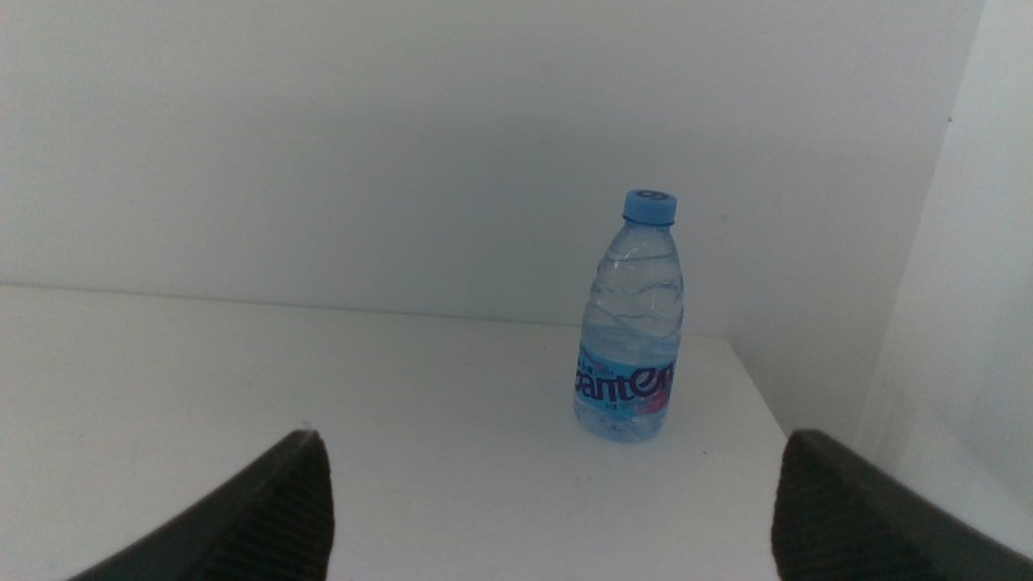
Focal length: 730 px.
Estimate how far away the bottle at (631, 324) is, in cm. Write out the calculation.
True size ≈ 16.5 cm
Edge pixels: (615, 440), (651, 191)
Size in pixels = √((651 − 615)² + (440 − 191)²) = 252 px
Depth = focal length × true size ÷ size in pixels = 730 × 16.5 ÷ 252 = 47.8 cm
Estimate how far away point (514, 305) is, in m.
0.643
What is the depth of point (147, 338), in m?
0.544
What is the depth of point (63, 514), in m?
0.374
